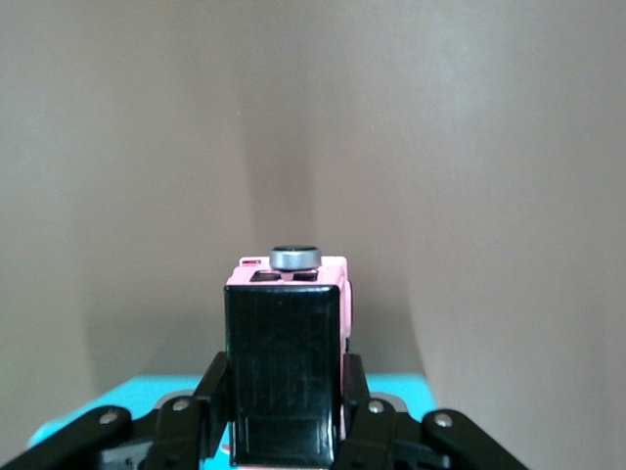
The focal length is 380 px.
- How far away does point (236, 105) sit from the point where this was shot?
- Approx. 32.9 cm.
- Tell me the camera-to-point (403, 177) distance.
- Approx. 32.5 cm.
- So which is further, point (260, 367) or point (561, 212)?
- Point (561, 212).
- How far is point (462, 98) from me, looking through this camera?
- Approx. 31.2 cm.
